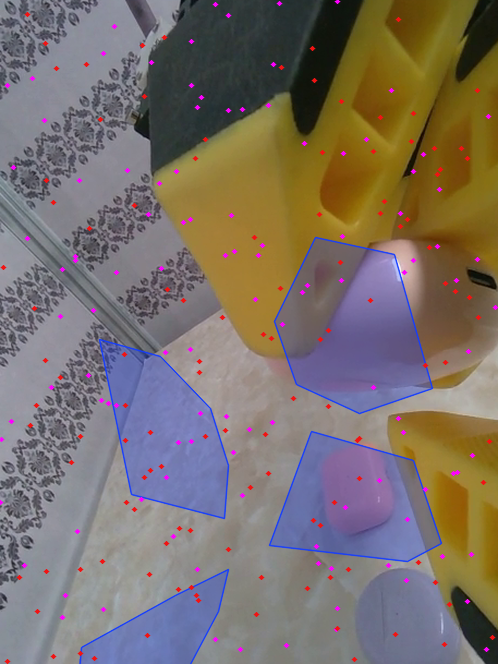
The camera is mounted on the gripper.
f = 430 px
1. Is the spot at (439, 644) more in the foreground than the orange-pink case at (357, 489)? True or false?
True.
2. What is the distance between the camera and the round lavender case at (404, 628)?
~0.193 m.
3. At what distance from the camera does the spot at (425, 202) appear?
~0.071 m.
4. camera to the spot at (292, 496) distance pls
~0.322 m.
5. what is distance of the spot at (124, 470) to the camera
~0.512 m.
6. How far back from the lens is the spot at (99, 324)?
~0.770 m.
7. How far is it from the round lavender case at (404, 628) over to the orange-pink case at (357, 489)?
~0.083 m.
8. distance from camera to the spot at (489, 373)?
~0.296 m.
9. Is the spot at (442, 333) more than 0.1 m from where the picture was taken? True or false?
False.
